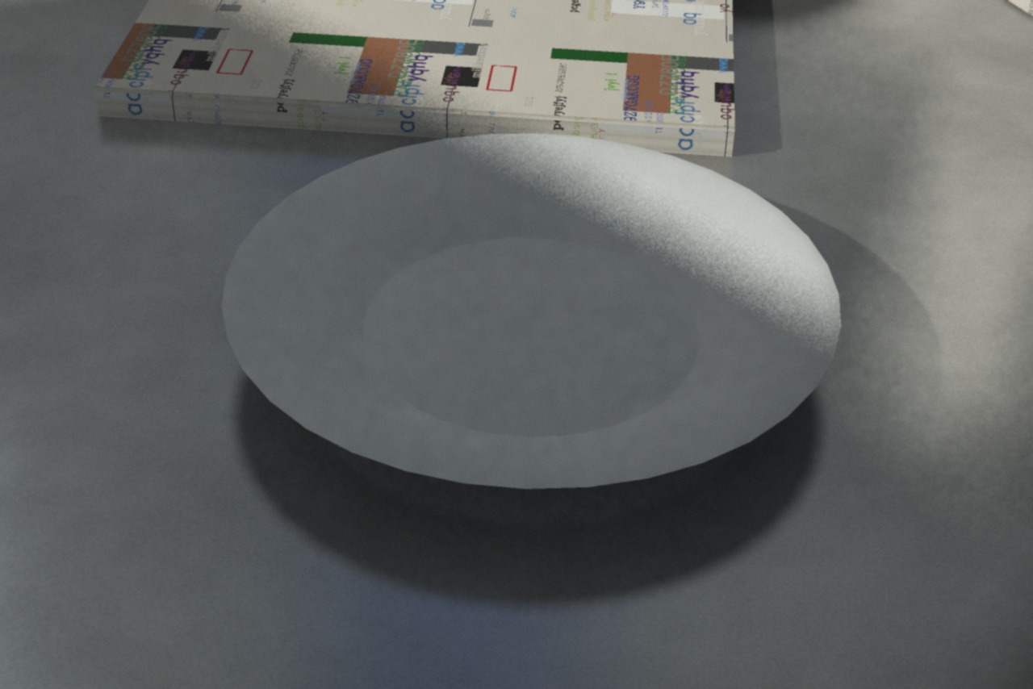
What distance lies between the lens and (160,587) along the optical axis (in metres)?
0.345

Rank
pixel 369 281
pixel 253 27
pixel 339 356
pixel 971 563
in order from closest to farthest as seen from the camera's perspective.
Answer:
pixel 971 563
pixel 339 356
pixel 369 281
pixel 253 27

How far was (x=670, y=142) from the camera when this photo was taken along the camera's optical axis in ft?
1.605

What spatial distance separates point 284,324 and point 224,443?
0.108ft

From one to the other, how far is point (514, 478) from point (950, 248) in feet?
0.542

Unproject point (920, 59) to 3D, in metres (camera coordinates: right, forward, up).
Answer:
(0.130, 0.542, 0.092)

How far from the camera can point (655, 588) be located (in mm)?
348

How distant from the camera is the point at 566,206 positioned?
0.450 metres

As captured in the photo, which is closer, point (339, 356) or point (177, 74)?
point (339, 356)

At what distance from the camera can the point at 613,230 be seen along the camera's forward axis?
0.444 metres

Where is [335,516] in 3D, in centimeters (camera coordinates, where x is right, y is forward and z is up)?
(-3.9, 36.3, -3.7)

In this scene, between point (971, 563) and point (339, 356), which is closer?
point (971, 563)

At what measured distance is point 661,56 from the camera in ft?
1.706

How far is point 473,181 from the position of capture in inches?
17.82

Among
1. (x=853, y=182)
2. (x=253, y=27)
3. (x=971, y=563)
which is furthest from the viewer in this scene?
(x=253, y=27)

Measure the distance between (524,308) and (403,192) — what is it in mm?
52

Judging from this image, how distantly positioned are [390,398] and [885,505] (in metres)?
0.113

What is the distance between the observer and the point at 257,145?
1.607ft

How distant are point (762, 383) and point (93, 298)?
170 millimetres

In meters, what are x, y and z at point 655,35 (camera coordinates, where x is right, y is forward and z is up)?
(0.044, 0.532, 0.097)

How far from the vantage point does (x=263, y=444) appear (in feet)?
1.254

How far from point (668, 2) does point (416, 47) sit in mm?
88
